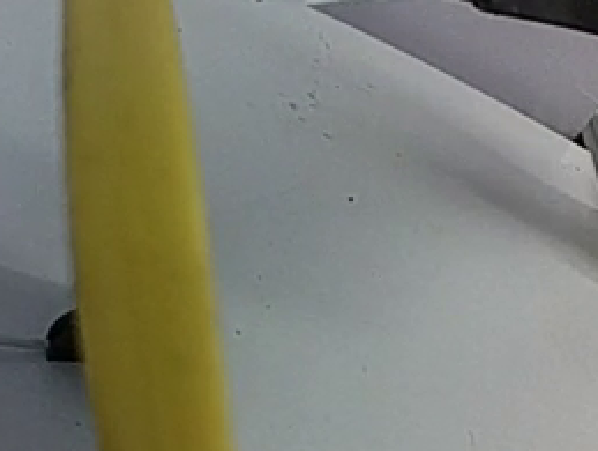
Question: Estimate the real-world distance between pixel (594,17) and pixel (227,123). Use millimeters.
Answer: As the crow flies, pixel (594,17) to pixel (227,123) is 358 mm.

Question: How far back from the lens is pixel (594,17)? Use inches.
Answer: The z-distance from the camera to pixel (594,17) is 7 in.

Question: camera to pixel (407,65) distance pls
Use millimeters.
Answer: Looking through the camera, pixel (407,65) is about 677 mm away.

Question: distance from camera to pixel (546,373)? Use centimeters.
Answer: From the lens, pixel (546,373) is about 49 cm away.

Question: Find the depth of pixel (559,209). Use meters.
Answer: Relative to the camera, pixel (559,209) sits at a depth of 0.63 m.

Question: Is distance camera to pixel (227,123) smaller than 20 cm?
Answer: no

